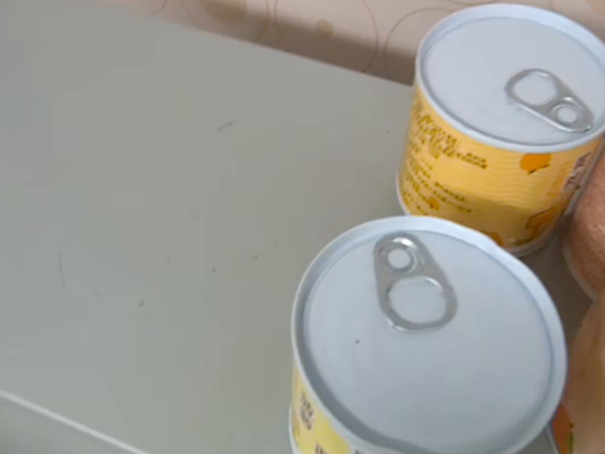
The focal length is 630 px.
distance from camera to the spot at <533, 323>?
17.6 cm
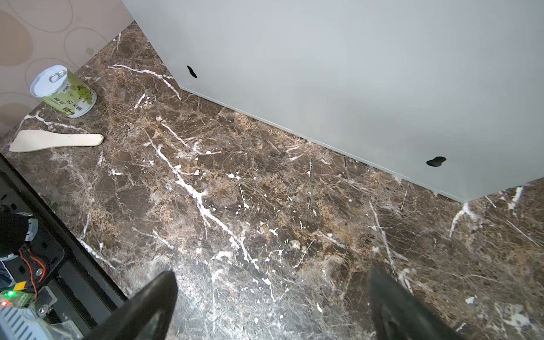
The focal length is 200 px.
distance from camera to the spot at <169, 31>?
27.6 cm
